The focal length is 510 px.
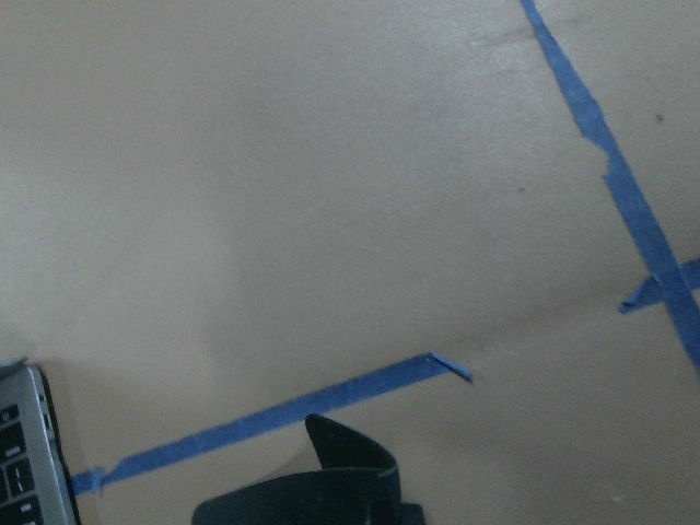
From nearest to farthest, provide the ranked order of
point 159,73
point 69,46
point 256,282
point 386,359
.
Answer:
point 386,359, point 256,282, point 159,73, point 69,46

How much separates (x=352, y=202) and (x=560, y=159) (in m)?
0.087

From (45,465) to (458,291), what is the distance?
8.80 inches

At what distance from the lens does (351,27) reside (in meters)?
0.236

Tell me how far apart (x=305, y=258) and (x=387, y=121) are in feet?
0.234

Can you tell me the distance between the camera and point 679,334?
18.0 centimetres

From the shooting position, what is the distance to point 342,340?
8.59 inches

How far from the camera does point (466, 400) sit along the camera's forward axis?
0.658 ft

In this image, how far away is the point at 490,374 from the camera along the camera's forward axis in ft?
0.653

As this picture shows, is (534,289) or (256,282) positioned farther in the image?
(256,282)

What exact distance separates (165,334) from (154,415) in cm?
3.9

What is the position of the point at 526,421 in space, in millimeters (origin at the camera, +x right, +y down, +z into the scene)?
(67, 61, 193)

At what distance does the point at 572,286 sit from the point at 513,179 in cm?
4.8

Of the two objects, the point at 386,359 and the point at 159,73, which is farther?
the point at 159,73

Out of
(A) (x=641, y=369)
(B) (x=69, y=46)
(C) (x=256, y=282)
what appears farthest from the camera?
(B) (x=69, y=46)

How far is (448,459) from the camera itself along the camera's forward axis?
0.200 meters

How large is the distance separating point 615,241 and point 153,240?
212 mm

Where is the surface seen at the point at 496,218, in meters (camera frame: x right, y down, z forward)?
(0.059, -0.017, 0.205)

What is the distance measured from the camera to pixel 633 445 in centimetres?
18.1

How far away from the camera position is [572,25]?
203 millimetres

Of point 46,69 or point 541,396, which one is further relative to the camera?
point 46,69

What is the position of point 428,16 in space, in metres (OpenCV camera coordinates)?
(0.034, -0.108, 0.224)

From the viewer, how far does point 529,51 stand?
20.8 centimetres
